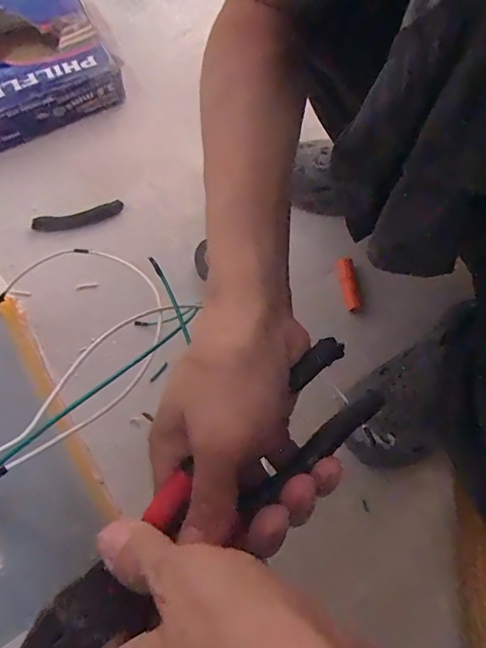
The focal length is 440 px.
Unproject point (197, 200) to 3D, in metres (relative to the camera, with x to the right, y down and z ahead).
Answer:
(-0.069, -0.186, 0.645)

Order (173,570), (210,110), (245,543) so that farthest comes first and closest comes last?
(210,110)
(245,543)
(173,570)

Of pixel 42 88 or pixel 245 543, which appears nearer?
pixel 245 543

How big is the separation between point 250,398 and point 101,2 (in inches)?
35.76

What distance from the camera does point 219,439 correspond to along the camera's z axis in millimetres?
194

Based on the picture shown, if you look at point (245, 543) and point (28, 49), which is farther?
point (28, 49)

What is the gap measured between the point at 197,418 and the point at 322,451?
0.071m

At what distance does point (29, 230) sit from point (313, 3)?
0.508m

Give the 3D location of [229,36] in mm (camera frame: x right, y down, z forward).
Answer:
(-9, -196, 289)

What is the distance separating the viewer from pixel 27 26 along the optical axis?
699mm

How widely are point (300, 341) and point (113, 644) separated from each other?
164 millimetres

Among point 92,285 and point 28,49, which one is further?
point 28,49

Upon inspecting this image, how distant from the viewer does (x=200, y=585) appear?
153 mm

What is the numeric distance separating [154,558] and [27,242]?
1.834 feet

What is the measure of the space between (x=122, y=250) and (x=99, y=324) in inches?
4.25

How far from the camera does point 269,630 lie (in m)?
0.133

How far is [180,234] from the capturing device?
2.051 feet

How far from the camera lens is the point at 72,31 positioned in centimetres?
65.4

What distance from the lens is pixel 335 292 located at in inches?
24.25

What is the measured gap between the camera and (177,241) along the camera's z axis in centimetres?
62.5

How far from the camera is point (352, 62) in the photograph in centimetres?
28.0

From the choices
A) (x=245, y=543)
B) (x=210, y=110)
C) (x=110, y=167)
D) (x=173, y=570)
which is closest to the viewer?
(x=173, y=570)

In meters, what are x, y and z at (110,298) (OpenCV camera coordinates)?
(-0.185, -0.037, 0.606)
